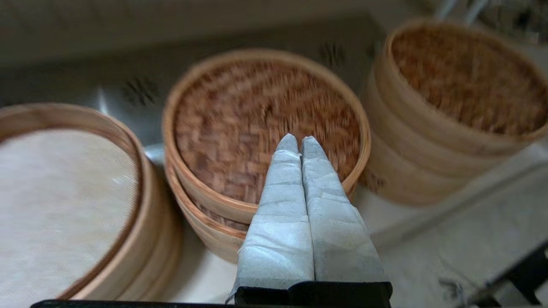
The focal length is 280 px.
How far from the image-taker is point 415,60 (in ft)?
1.350
